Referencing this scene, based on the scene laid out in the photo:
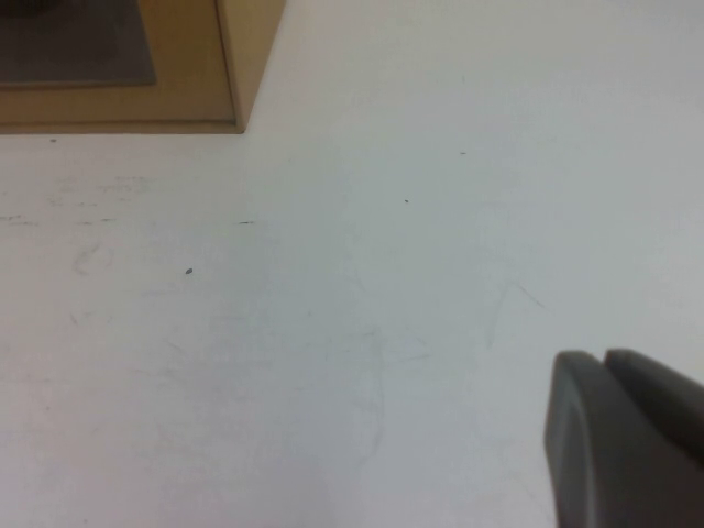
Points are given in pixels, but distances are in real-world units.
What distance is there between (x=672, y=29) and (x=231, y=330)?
0.462 m

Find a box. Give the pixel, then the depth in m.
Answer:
[248,66], 0.450 m

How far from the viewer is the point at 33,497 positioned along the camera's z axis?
248mm

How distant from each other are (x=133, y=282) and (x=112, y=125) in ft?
0.528

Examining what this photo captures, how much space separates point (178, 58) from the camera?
41.5 cm

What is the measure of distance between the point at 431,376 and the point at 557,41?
0.367 m

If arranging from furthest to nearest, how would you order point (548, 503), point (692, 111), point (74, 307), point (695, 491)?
point (692, 111), point (74, 307), point (548, 503), point (695, 491)

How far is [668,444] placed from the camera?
68mm

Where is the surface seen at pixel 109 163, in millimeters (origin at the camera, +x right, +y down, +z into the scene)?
(-147, -68, 421)

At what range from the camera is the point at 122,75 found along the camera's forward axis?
425mm

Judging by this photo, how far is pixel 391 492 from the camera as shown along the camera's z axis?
0.804ft

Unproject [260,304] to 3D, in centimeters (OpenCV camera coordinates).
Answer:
(-4.0, 1.6, 32.1)

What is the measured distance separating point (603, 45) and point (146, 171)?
0.364 meters

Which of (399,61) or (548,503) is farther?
(399,61)

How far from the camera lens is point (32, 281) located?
338 mm

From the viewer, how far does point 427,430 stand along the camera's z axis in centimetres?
26.4

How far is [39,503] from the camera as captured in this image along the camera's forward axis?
0.246 metres

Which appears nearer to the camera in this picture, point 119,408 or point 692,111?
point 119,408
